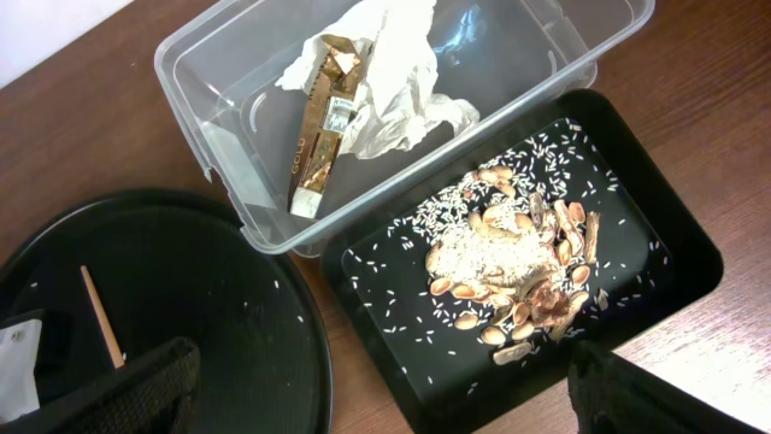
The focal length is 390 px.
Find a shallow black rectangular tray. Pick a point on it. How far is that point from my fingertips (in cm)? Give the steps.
Where the fingertips would meet: at (381, 360), depth ≈ 9.5 cm
Shallow black rectangular tray: at (453, 391), depth ≈ 33.7 cm
Ahead = object depth - fingertip depth = 33.7 - 9.5 = 24.2 cm
Right of the fingertips ≈ 6.2 cm
Down from the fingertips ≈ 11.7 cm
Total distance = √(ahead² + right² + down²) = √(24.2² + 6.2² + 11.7²) = 27.6 cm
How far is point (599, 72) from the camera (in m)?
0.36
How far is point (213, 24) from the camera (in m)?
0.30
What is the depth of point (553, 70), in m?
0.36
